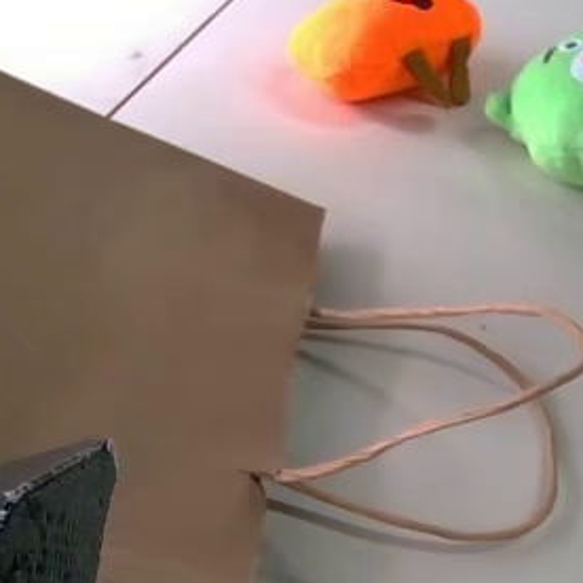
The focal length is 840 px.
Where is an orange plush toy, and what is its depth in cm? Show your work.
Position in the image: (389, 36)
Edge pixels: (293, 35), (474, 47)
Span in pixels = sqrt((474 - 293)^2 + (47 - 35)^2) = 181 px
Actual span: about 8.6 cm
Distance = focal length * actual span / span in pixels = 840 * 8.6 / 181 = 39.9 cm
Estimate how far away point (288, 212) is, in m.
0.320
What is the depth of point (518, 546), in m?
0.246
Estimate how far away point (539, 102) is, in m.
0.353
